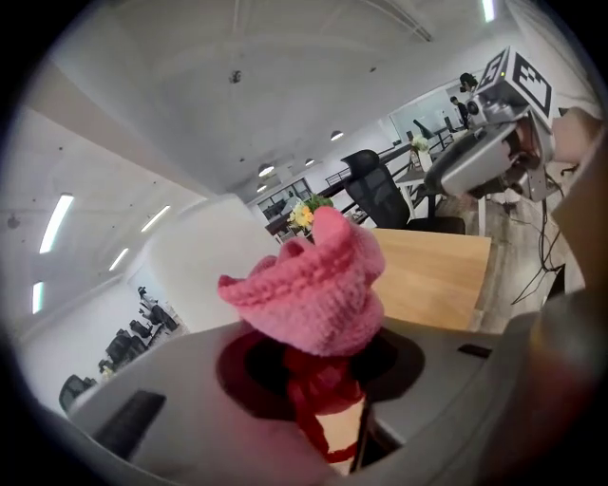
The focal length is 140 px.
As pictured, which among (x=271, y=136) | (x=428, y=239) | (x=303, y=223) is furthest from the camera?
(x=271, y=136)

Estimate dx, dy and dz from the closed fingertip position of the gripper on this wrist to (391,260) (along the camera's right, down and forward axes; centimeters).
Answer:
(26.3, 2.1, 35.4)

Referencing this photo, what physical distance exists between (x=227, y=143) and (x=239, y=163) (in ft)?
3.811

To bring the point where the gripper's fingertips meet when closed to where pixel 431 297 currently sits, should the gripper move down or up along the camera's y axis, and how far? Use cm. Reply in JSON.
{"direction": "down", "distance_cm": 8.8}

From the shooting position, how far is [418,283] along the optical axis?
0.331m

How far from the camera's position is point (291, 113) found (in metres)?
3.073

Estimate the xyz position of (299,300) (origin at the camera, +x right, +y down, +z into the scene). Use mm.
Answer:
(-6, 26, 57)

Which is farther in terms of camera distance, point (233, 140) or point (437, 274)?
point (233, 140)

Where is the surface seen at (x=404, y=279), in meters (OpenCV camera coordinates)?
(0.262, 0.118, 0.371)

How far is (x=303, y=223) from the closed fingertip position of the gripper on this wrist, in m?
0.614

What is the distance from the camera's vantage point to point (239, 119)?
242.9 centimetres

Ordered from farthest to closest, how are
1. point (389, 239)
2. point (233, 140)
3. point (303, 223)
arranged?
point (233, 140) > point (303, 223) > point (389, 239)

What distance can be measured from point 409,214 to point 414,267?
35.98 inches

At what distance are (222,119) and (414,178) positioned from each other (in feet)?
11.686

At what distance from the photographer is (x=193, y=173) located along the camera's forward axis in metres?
1.699

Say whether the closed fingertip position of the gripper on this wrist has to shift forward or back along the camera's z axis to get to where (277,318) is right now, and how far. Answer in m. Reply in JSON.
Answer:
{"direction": "back", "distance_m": 0.054}

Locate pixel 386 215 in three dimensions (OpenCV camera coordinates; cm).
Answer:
(51.6, -16.9, 96.3)

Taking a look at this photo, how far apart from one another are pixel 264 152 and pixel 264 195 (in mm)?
2085

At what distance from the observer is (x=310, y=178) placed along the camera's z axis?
632.0 cm

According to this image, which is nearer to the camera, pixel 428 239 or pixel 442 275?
pixel 442 275

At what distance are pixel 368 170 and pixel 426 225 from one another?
0.605 m

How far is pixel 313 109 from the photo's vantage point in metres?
3.273

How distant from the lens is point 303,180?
6269 mm

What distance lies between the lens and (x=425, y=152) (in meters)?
0.930

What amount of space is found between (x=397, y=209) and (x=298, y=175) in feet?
19.694

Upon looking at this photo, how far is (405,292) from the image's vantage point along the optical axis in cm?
33.4

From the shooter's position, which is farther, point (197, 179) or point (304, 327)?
point (197, 179)
